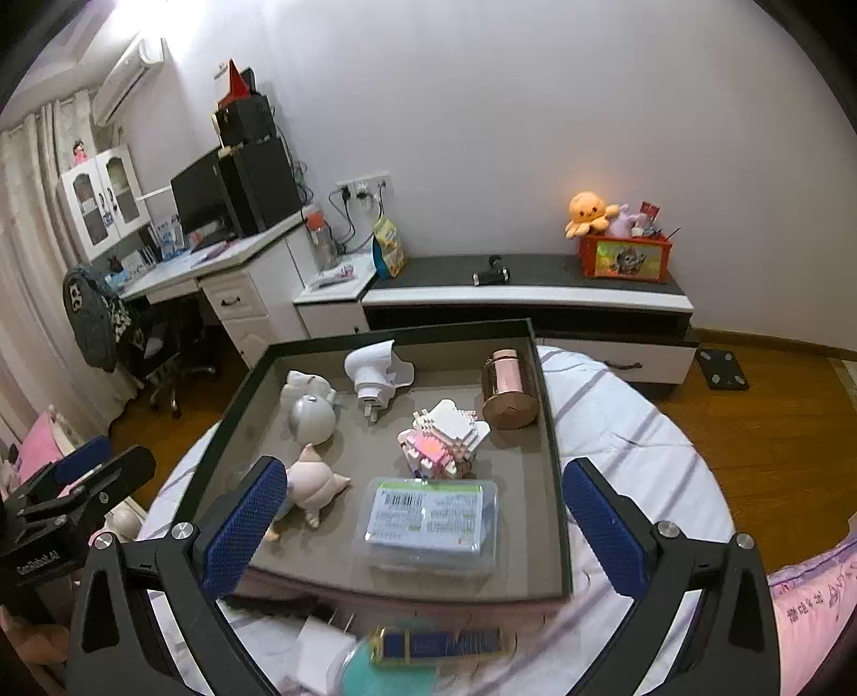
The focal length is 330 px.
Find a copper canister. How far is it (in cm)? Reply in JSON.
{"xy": [510, 405], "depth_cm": 24.7}
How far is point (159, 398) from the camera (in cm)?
169.7
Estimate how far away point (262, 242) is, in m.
1.032
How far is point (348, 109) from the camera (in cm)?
99.6
